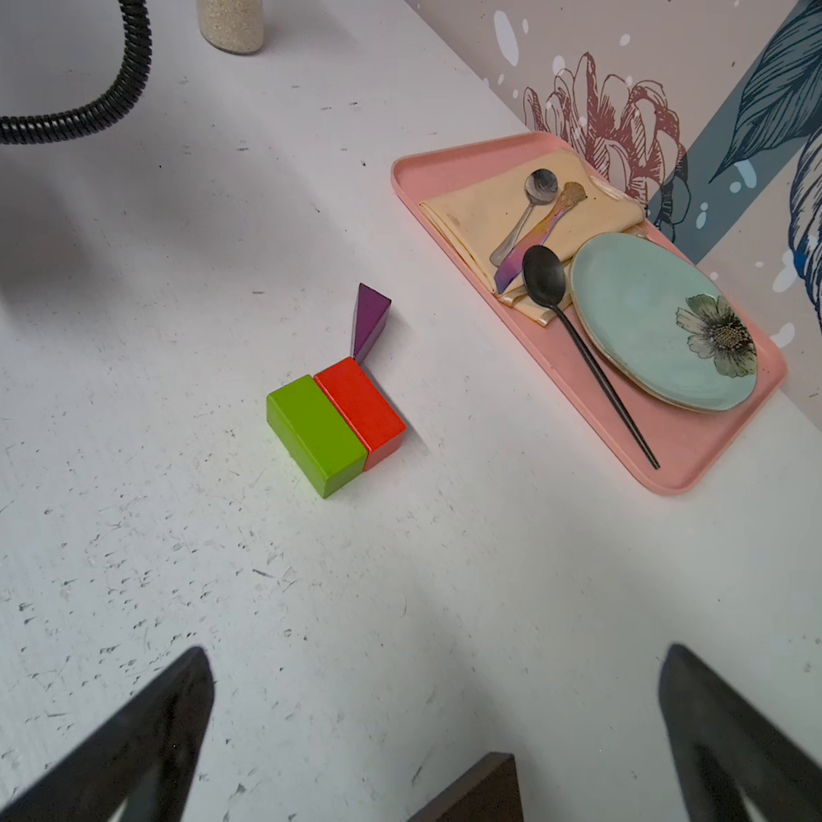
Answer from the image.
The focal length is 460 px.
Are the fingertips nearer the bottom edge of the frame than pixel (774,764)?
no
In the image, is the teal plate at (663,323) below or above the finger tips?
above
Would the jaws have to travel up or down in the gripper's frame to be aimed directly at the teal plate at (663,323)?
down
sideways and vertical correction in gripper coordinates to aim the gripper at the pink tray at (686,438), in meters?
right 0.20 m, down 0.11 m
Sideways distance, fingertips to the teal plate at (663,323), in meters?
right 0.21 m
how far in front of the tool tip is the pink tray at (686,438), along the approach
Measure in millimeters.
275 mm
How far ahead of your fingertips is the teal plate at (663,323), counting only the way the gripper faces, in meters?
0.37 m
